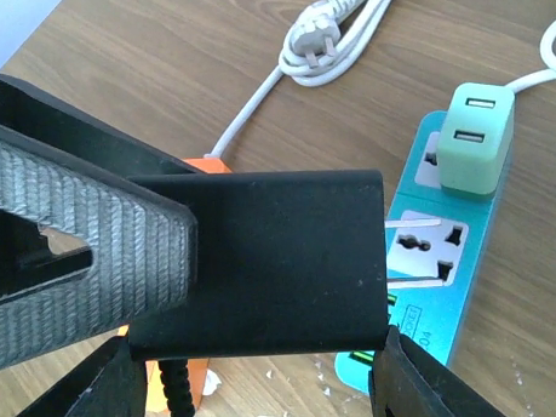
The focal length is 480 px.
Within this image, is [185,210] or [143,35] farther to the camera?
[143,35]

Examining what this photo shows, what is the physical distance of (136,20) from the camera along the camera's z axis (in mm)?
463

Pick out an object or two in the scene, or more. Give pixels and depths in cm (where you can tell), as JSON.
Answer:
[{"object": "mint adapter", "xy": [474, 137], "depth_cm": 21.2}, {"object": "teal power strip", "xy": [413, 257], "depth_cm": 24.3}, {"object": "thin black wire", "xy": [179, 396]}, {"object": "plug", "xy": [280, 257], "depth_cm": 8.7}]

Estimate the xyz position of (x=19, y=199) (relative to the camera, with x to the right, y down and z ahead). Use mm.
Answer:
(-37, -1, 66)

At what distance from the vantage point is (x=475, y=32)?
1.050 feet

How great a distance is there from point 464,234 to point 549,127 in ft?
0.31

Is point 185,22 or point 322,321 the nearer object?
point 322,321

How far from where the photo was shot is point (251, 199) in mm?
88

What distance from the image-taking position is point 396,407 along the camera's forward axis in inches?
2.81

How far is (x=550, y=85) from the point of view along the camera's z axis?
28.7 cm

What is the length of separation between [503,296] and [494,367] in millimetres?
36

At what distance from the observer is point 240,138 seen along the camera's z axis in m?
0.35

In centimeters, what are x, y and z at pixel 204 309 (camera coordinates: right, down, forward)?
(-1.3, 1.8, 8.6)

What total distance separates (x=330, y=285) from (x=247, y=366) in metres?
0.21

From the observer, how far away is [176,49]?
42.3 centimetres

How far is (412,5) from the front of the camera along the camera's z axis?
348 millimetres

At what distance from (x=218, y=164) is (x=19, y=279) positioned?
0.20m

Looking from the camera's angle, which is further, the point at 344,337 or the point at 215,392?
the point at 215,392
